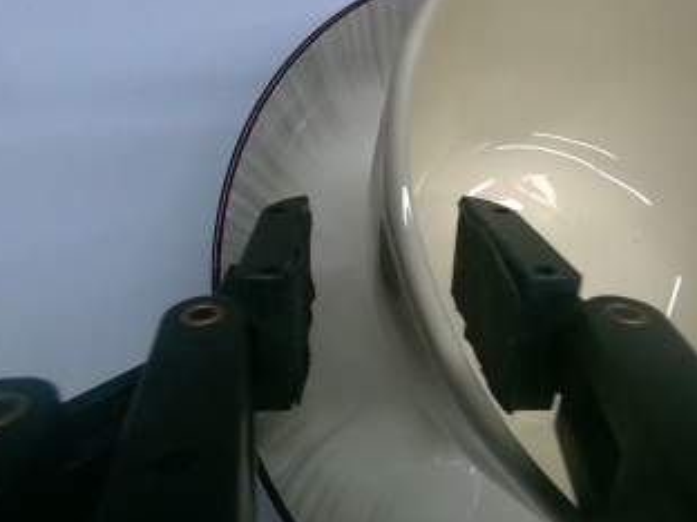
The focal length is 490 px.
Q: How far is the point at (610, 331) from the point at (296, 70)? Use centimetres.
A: 8.8 cm
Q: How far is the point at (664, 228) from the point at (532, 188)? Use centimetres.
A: 4.3 cm
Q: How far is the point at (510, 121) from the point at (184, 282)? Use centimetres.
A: 9.9 cm
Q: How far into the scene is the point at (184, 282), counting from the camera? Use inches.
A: 5.0 in
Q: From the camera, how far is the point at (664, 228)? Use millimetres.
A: 145 mm
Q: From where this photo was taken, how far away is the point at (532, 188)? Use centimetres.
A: 14.2 cm
